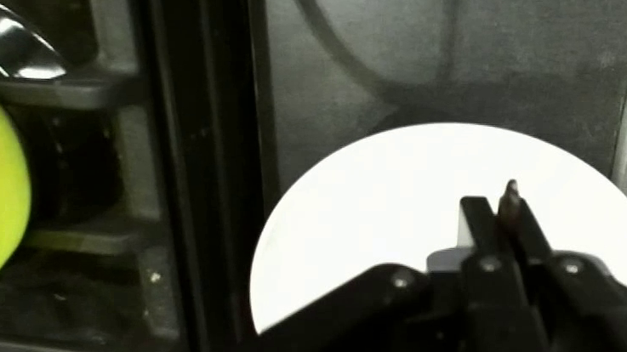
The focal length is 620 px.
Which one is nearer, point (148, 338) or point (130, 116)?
point (130, 116)

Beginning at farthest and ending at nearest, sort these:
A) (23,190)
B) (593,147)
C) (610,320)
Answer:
(593,147), (23,190), (610,320)

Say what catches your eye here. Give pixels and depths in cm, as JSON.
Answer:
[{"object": "fork", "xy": [511, 197], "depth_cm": 15.9}, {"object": "white bowl", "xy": [368, 203], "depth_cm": 26.7}]

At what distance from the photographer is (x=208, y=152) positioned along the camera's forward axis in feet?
0.932

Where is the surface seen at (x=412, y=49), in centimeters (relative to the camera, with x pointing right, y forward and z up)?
(4.7, 29.5, 6.1)

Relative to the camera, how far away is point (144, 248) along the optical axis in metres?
0.258

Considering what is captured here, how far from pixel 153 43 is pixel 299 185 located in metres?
0.077

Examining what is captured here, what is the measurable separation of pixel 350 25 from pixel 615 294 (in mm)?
211

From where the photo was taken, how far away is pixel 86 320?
0.373 metres

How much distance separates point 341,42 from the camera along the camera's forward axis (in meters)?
0.302

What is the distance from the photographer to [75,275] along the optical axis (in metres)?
0.359

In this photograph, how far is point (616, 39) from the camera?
0.886 ft

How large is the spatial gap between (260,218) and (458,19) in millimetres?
150

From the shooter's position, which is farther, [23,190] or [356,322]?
[23,190]

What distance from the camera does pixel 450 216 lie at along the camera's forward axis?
0.270 metres

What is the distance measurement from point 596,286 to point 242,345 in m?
0.067

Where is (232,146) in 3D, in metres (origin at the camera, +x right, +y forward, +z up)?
(-0.038, 0.306, 0.014)

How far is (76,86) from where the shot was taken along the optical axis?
0.227 meters
